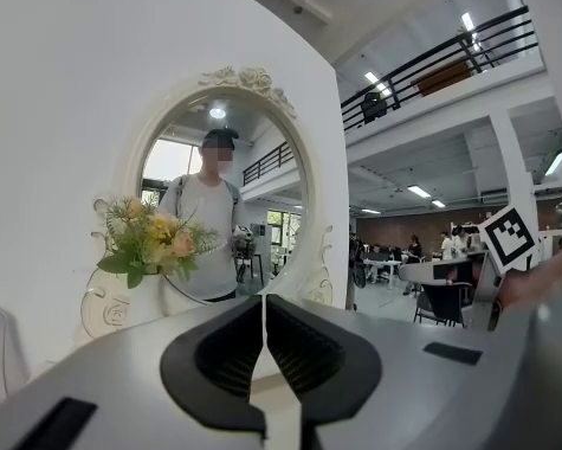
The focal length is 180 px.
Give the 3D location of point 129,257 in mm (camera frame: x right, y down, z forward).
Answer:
(-198, 47, 189)

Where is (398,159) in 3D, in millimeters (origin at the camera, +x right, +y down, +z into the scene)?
(2238, -1199, 2972)

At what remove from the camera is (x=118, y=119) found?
0.807 feet

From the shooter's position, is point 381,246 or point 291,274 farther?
point 381,246

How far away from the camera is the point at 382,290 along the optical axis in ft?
15.371

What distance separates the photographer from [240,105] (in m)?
0.448

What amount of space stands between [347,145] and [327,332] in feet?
11.263

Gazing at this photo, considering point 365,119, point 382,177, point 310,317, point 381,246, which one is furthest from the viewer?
point 381,246

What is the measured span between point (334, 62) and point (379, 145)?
2779 millimetres

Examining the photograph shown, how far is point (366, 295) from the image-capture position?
441.5cm

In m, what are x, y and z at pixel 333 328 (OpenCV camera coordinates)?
(0.023, 0.045, 0.072)

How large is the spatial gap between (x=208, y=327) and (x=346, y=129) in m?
3.902

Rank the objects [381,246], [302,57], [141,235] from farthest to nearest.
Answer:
[381,246] → [302,57] → [141,235]

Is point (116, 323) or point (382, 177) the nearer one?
point (116, 323)

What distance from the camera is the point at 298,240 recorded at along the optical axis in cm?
52.7

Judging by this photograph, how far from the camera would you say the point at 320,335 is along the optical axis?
0.070m

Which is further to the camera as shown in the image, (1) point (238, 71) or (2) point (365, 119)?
(2) point (365, 119)

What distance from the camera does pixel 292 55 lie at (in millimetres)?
559

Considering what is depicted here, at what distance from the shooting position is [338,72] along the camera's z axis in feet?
12.581

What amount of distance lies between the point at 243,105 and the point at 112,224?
459mm

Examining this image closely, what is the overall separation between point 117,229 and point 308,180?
1.613ft

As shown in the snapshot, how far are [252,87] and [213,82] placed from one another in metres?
0.112

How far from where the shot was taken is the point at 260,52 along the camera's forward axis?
457 millimetres
